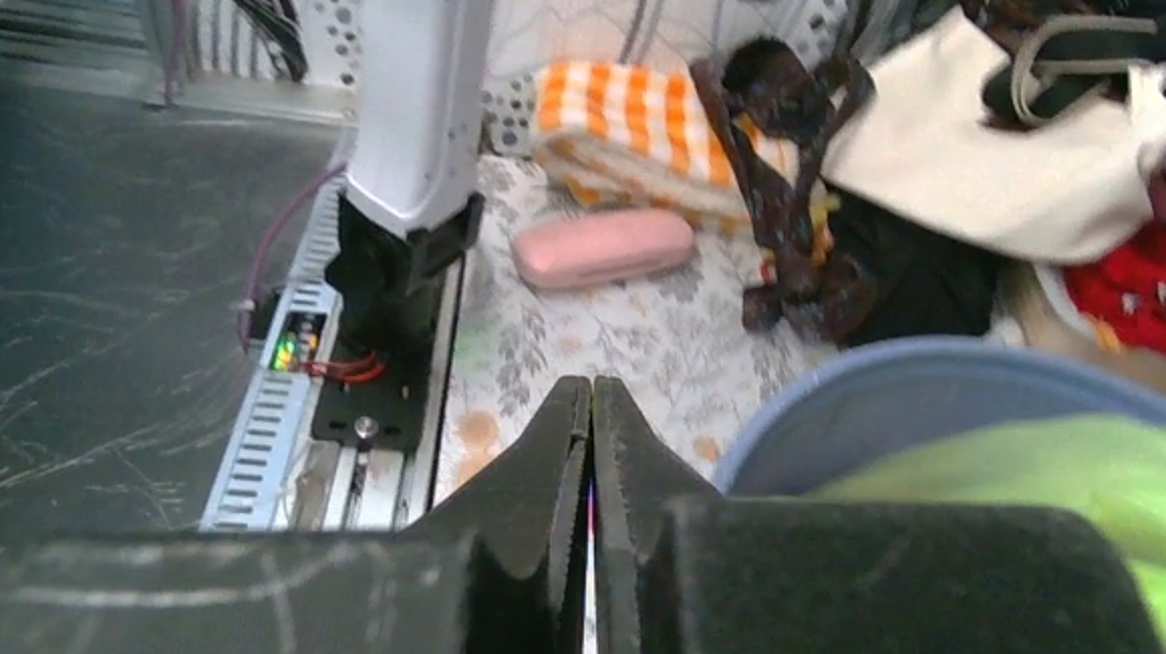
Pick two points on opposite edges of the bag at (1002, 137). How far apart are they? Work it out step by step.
True span ≈ 23.6 cm
Edges: (875, 101), (1148, 178)
Span in pixels = √((1148 − 875)² + (178 − 101)²) = 284 px
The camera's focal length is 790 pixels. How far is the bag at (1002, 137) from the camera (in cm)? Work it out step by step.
Distance = focal length × true span / span in pixels = 790 × 23.6 / 284 = 65.6 cm
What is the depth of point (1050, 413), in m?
0.282
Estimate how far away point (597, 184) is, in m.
0.713
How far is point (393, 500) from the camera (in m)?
0.501
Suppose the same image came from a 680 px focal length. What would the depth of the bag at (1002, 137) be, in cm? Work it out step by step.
Distance = focal length × true span / span in pixels = 680 × 23.6 / 284 = 56.5 cm
